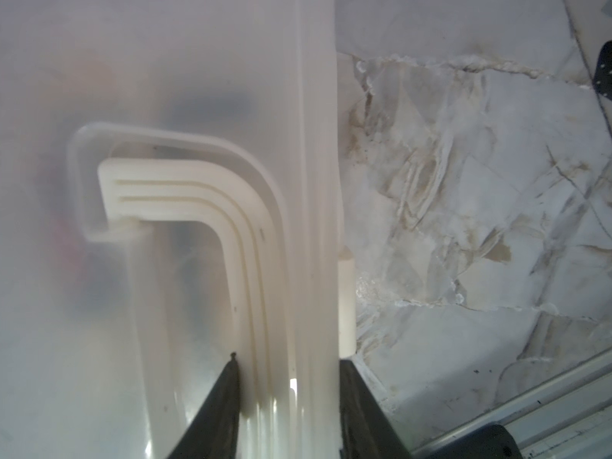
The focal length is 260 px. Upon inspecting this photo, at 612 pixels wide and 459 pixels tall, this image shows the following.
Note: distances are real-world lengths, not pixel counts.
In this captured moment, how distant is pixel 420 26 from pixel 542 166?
5.40 inches

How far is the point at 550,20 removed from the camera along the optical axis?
197 millimetres

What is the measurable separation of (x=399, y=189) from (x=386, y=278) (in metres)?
0.068

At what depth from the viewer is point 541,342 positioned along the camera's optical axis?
0.235 m

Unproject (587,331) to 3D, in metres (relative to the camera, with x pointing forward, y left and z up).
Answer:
(0.236, -0.240, -0.081)

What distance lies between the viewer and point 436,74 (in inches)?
7.72

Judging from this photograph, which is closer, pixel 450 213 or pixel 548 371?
pixel 450 213

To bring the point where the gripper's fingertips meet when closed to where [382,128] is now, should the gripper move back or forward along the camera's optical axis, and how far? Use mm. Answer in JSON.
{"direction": "forward", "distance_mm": 103}

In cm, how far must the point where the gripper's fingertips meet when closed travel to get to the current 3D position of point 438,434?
22.8

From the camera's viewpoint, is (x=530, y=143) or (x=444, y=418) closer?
(x=530, y=143)

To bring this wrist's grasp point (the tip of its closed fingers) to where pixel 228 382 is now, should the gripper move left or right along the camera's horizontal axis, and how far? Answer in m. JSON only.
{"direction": "left", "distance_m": 0.019}

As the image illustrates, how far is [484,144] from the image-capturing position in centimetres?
20.6

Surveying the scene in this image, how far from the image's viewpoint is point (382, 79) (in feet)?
0.635

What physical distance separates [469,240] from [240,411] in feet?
0.699

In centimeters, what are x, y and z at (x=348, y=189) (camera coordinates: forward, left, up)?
(20.4, -3.2, 2.9)

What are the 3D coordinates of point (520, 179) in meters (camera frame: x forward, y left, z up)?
(0.213, -0.167, 0.037)

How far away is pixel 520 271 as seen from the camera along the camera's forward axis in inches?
8.82

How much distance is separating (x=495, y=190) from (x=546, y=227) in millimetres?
52

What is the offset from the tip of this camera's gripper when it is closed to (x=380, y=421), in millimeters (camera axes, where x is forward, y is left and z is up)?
(-30, -24, 6)

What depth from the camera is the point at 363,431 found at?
6.3cm

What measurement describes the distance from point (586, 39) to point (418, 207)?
0.538ft

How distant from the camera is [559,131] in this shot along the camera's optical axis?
20.9 cm

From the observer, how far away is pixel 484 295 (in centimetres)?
22.5

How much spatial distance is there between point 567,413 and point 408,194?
0.237 m

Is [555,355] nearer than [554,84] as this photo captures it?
No
